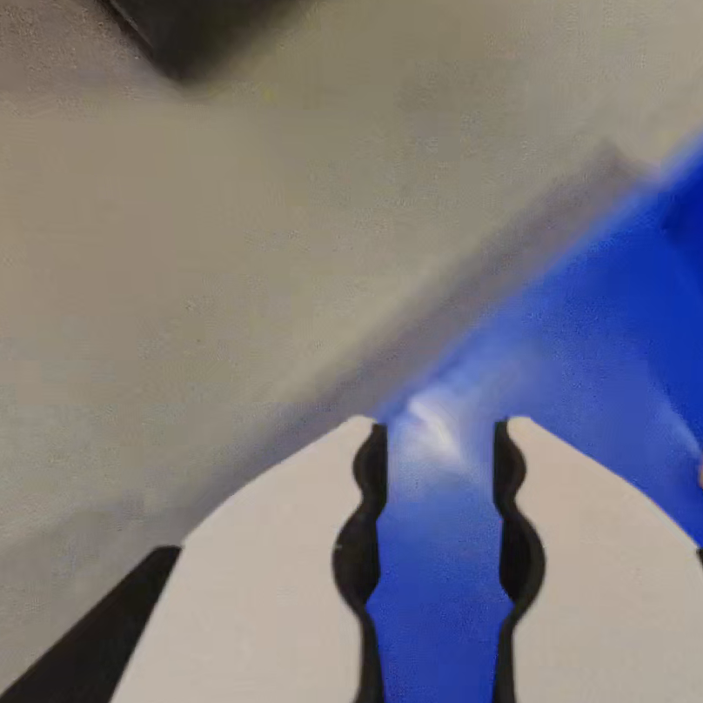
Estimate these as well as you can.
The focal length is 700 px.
Q: how about pixel (164, 25), is it farther than 40 cm from the camera
A: nope
Q: Tell me the distance from the camera to pixel (414, 317).
A: 29.8 cm
Q: How far does pixel (237, 688) lie from the point of view of this shot?
A: 7.1 cm
